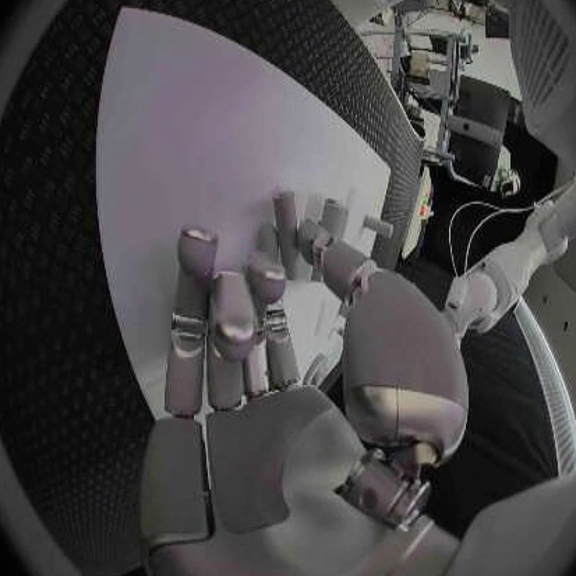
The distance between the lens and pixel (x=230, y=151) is 3.7 inches.
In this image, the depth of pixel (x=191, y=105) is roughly 2.8 inches.
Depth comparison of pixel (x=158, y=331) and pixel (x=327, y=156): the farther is pixel (x=327, y=156).
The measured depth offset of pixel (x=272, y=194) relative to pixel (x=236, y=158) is 1.1 inches.
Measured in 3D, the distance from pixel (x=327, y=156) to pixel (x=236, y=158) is 3.7 inches.
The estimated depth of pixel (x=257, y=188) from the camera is 4.6 inches.
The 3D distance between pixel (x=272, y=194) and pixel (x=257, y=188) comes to 0.6 inches.
